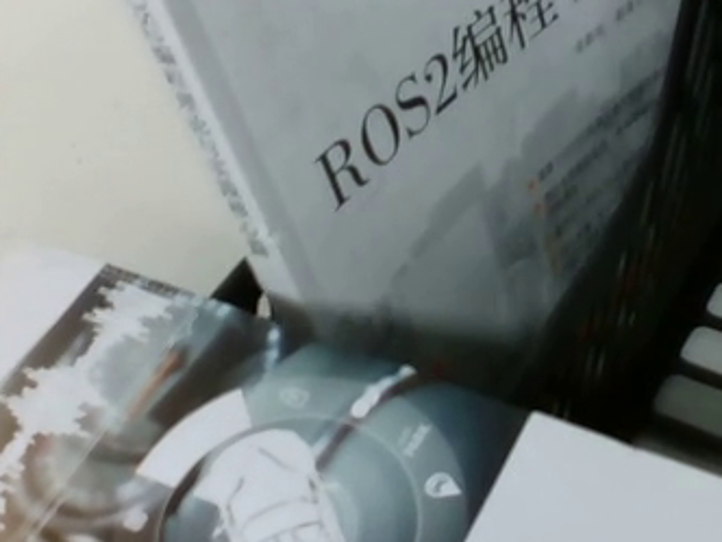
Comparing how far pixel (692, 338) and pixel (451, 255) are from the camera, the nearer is pixel (451, 255).
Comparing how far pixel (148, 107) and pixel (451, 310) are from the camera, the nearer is pixel (451, 310).
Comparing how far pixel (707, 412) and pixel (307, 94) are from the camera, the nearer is pixel (307, 94).
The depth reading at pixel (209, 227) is 0.50 meters.
